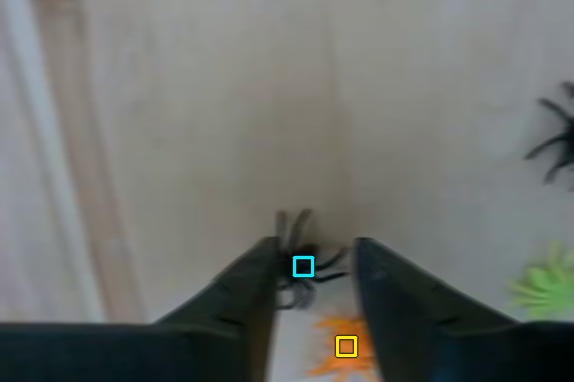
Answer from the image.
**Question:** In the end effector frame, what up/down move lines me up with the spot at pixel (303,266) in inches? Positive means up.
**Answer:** -0.4

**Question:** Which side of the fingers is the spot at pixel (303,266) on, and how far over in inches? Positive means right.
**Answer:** -0.2

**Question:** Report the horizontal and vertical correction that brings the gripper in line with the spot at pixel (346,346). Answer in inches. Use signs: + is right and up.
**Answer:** [0.4, -1.6]

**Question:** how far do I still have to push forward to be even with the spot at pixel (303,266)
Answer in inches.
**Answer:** 0.4

